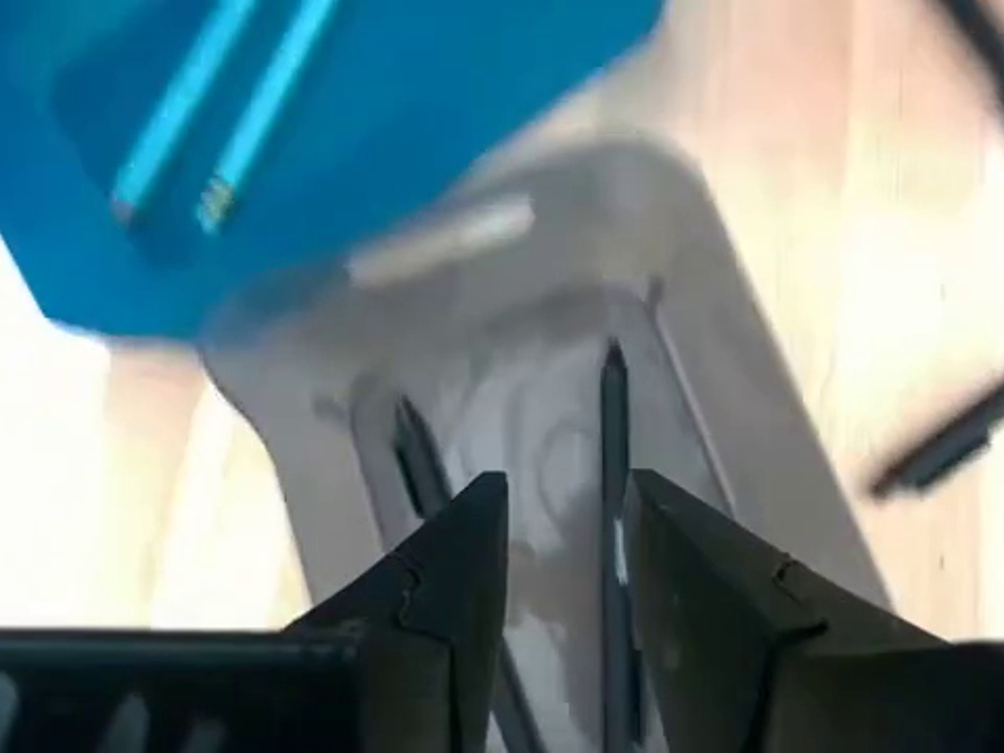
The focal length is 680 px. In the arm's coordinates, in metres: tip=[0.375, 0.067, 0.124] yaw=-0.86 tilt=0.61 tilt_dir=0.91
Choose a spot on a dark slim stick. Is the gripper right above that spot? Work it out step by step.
Dark slim stick: at (620, 682)
Where the gripper would land: (591, 530)
Error right in the image ≈ 0.008 m
Error up in the image ≈ -0.049 m
Image right, in the arm's axes = (cos(yaw), sin(yaw)) = (cos(-0.86), sin(-0.86)) = (0.652, -0.758)
Image up, in the arm's axes = (-sin(yaw), cos(yaw)) = (0.758, 0.652)
Move = error right × image right + error up × image up = 0.008 × (0.652, -0.758) + (-0.049) × (0.758, 0.652) = (-0.032, -0.038) m
Target = tip + move = (0.375, 0.067) + (-0.032, -0.038) = (0.343, 0.029) m
Distance to move = √((-0.032)² + (-0.038)²) = 0.050 m
Lined up (within 0.02 m)? 0.050 ≥ 0.02, so no
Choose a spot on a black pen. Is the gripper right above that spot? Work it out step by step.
Black pen: at (959, 440)
Where the gripper would land: (591, 530)
Error right in the image ≈ 0.121 m
Error up in the image ≈ 0.028 m
Image right, in the arm's axes = (cos(yaw), sin(yaw)) = (cos(-0.86), sin(-0.86)) = (0.652, -0.758)
Image up, in the arm's axes = (-sin(yaw), cos(yaw)) = (0.758, 0.652)
Move = error right × image right + error up × image up = 0.121 × (0.652, -0.758) + 0.028 × (0.758, 0.652) = (0.100, -0.073) m
Target = tip + move = (0.375, 0.067) + (0.100, -0.073) = (0.475, -0.006) m
Distance to move = √(0.100² + (-0.073)²) = 0.124 m
Lined up (within 0.02 m)? 0.124 ≥ 0.02, so no
